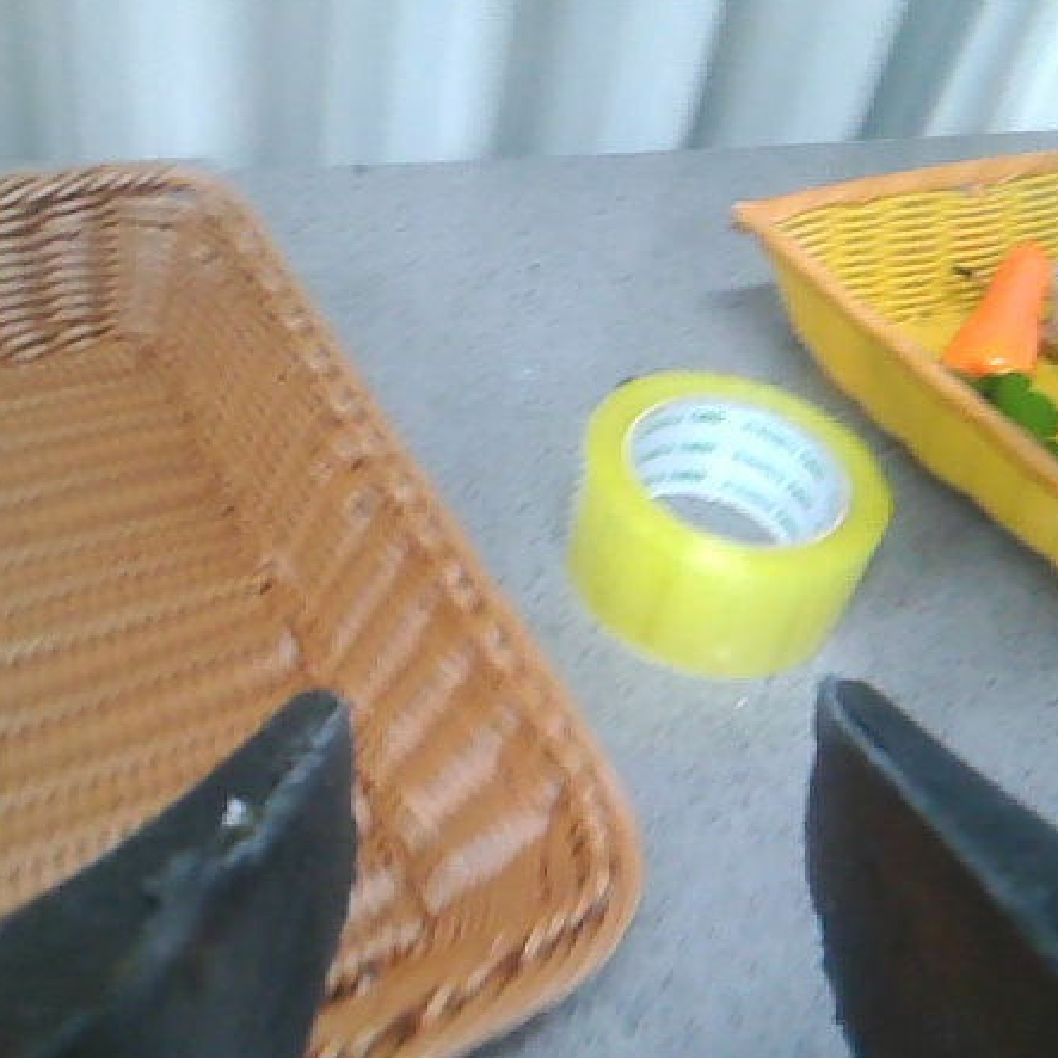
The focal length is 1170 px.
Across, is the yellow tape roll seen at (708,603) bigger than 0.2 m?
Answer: Nope.
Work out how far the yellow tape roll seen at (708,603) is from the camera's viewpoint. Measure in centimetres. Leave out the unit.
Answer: 38.2
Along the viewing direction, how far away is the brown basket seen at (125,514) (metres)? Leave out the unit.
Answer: 0.379
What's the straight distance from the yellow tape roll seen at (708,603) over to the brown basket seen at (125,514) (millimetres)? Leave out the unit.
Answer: 189
